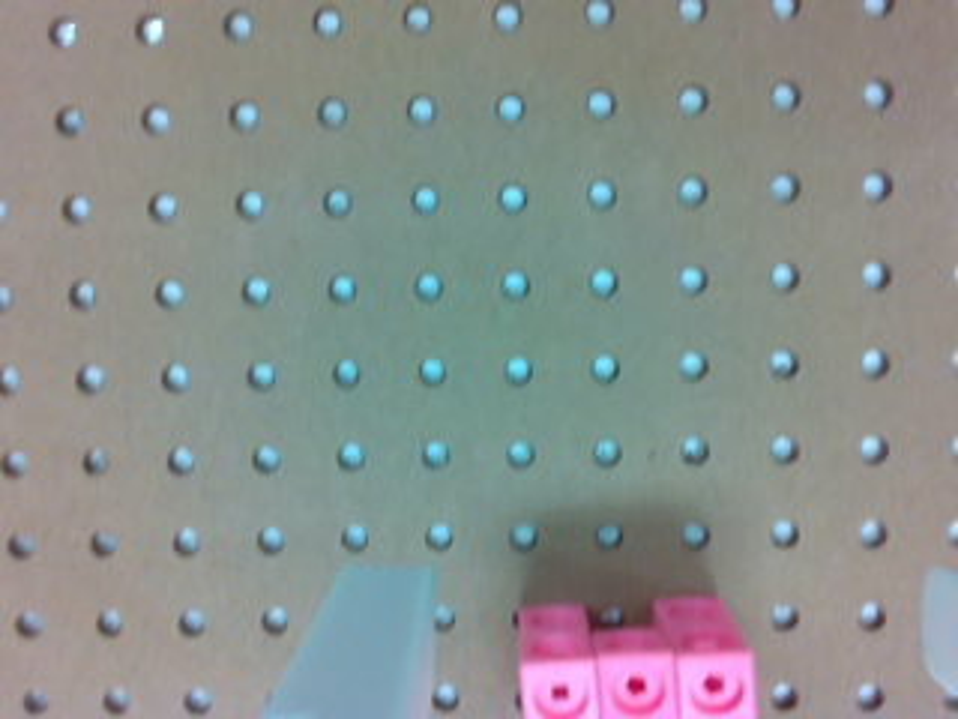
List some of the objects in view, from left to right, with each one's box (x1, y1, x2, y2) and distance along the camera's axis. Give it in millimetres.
pink plastic block: [518, 605, 599, 719]; 235 mm
pink plastic block: [593, 629, 680, 719]; 234 mm
pink plastic block: [653, 596, 757, 719]; 232 mm

